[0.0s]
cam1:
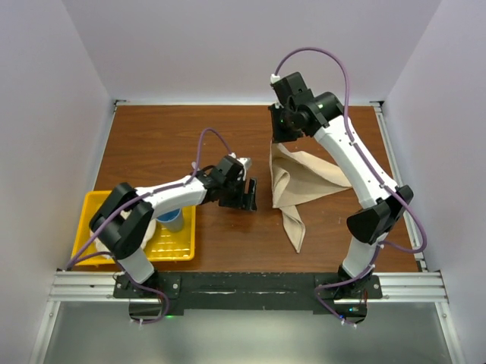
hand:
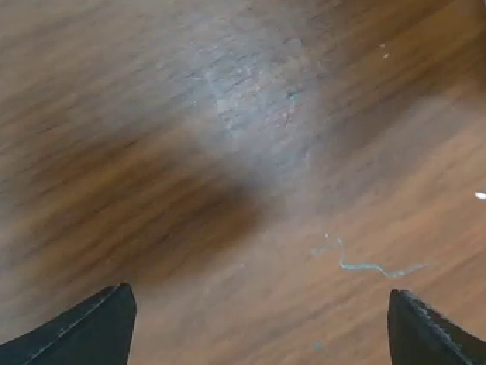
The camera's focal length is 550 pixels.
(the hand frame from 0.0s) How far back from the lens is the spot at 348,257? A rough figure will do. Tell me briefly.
Looks like 8 inches.

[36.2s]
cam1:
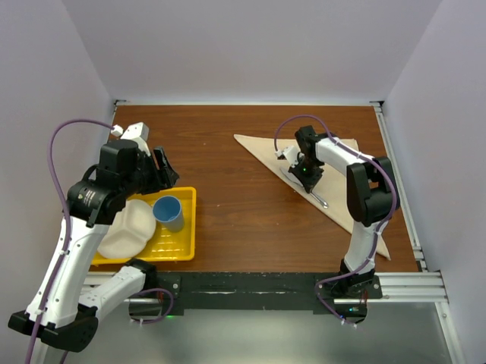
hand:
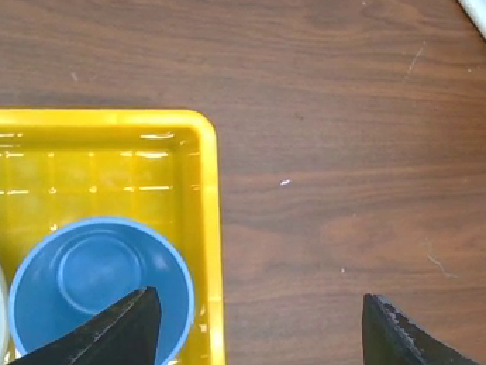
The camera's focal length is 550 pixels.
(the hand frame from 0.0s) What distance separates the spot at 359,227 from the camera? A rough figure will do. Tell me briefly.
It's 8 inches away.

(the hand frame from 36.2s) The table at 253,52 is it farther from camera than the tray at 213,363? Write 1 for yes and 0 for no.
1

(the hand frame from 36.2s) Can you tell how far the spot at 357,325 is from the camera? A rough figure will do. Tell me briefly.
Looks like 18 inches.

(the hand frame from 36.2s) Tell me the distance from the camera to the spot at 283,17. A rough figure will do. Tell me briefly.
18 inches from the camera.

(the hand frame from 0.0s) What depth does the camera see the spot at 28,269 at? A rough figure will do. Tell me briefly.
I'd estimate 7 inches.

